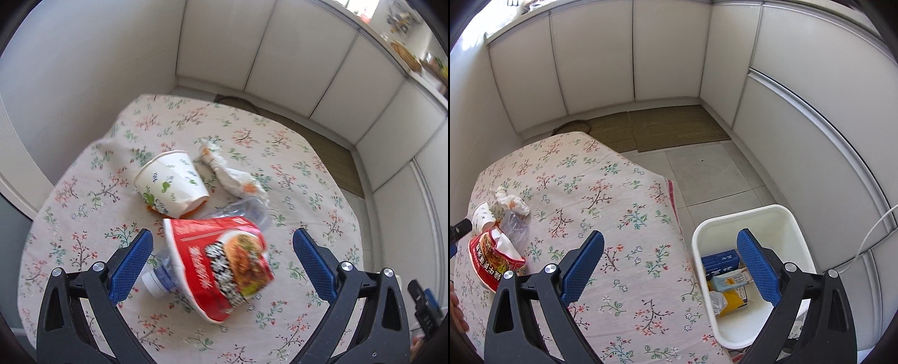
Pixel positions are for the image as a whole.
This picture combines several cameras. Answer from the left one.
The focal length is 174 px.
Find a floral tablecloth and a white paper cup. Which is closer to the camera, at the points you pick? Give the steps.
Floral tablecloth: pixel (307, 174), depth ≈ 33.8 cm
White paper cup: pixel (170, 184), depth ≈ 20.0 cm
Compare the depths: 20.0 < 33.8
Answer: white paper cup
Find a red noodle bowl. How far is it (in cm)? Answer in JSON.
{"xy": [224, 265], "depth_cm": 13.8}
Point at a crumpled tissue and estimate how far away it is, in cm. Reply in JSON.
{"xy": [238, 179], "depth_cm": 24.7}
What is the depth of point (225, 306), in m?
0.139
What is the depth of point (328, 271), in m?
0.063
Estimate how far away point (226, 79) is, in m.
0.794
